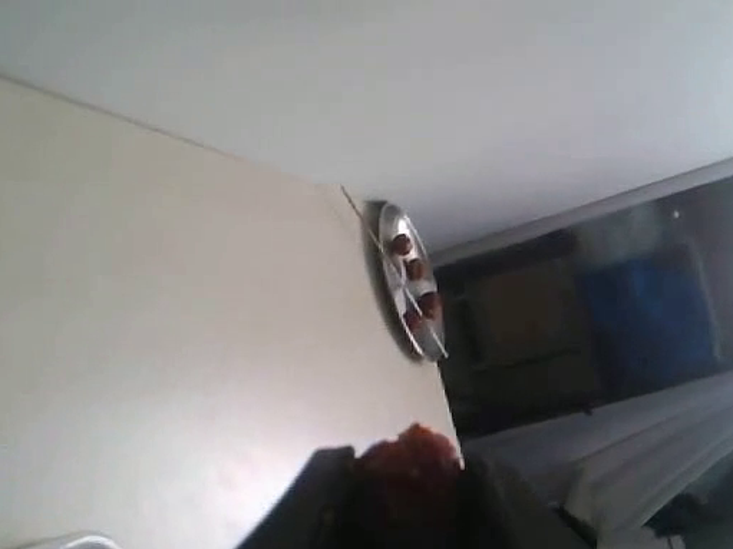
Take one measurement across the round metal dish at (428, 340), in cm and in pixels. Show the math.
Physical span: about 20.1 cm
Edges: (387, 203), (434, 360)
Span in pixels = sqrt((434 - 387)^2 + (360 - 203)^2) = 164 px
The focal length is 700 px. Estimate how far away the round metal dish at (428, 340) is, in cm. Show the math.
Depth = focal length * physical span / span in pixels = 700 * 20.1 / 164 = 85.8 cm
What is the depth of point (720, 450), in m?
2.284
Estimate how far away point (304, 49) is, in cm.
40.6
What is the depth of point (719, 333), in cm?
315.1
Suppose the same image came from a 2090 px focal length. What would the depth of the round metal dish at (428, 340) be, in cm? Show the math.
Depth = focal length * physical span / span in pixels = 2090 * 20.1 / 164 = 256.2 cm
